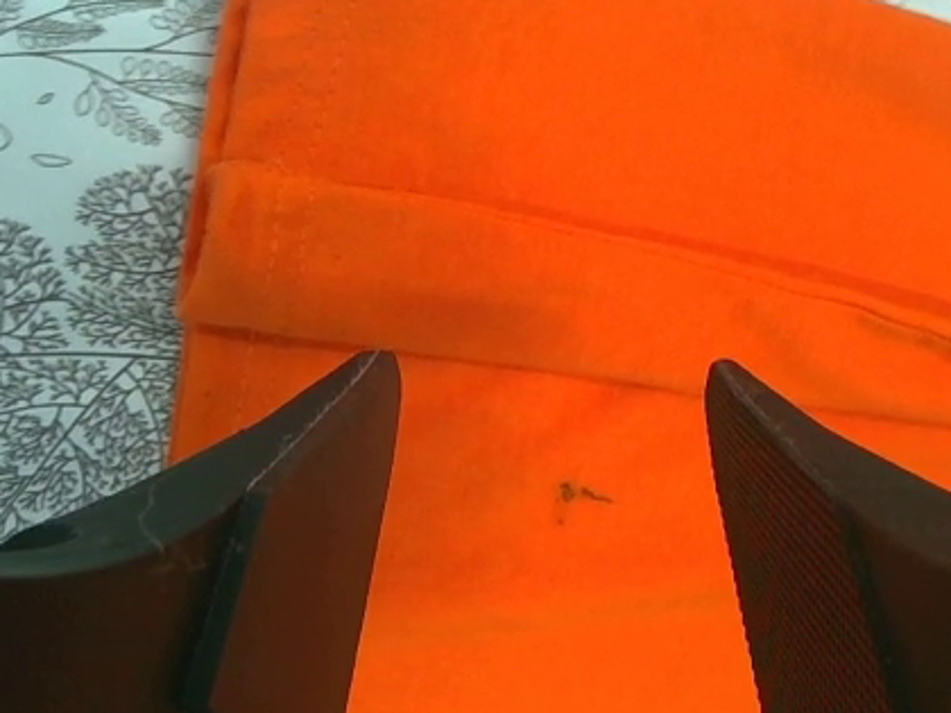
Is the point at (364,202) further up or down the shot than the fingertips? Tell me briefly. In the shot, the point at (364,202) appears further up.
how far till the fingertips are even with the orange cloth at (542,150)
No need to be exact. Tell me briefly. Around 65 mm to go.
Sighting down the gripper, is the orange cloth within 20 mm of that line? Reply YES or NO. YES
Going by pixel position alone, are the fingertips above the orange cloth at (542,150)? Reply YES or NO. NO.
